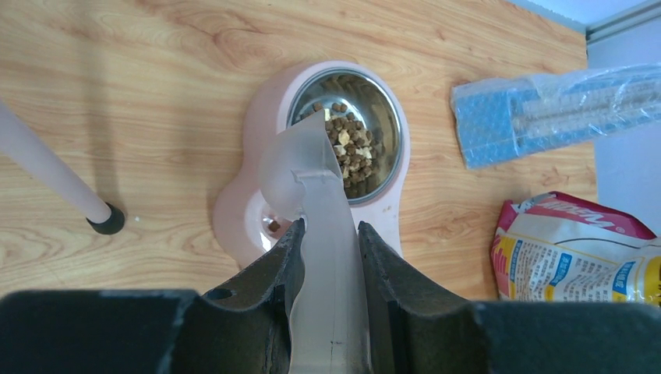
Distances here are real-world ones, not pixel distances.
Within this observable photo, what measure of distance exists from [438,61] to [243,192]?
1.031 ft

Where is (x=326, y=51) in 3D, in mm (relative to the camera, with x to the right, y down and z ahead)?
(-10, -144, 349)

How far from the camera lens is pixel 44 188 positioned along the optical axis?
0.750 feet

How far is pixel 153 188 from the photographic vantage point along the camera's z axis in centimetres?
26.2

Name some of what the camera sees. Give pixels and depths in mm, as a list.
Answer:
- bowl [269,101]: 276 mm

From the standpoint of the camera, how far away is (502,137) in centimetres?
39.3

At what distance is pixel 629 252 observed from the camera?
31.3 cm

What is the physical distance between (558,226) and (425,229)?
139 mm

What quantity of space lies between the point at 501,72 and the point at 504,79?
0.360 feet

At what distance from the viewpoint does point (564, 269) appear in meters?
0.345

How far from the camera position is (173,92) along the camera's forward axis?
273mm

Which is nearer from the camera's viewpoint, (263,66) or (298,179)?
(298,179)

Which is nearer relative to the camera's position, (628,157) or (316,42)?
(316,42)

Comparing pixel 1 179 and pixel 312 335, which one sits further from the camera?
pixel 1 179

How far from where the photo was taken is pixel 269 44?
31.8 cm

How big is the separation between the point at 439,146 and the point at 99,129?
352 millimetres

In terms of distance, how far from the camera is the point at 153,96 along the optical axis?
0.266 m

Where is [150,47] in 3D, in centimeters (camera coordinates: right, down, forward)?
(-14.9, -11.4, 26.7)
